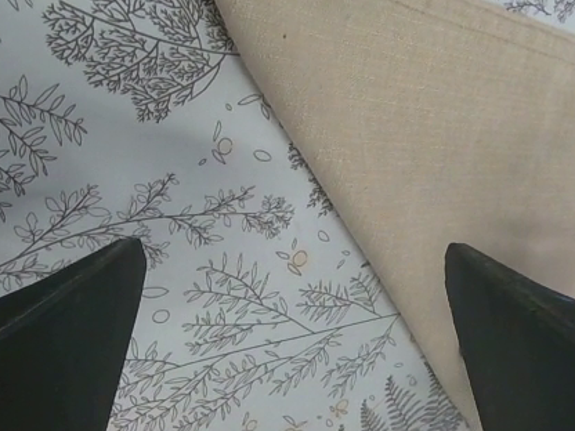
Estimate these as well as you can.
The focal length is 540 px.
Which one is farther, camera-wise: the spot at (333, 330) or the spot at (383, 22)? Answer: the spot at (333, 330)
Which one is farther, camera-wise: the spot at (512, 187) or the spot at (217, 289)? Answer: the spot at (512, 187)
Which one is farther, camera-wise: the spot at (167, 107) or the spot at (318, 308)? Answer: the spot at (318, 308)
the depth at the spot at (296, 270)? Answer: 232 millimeters
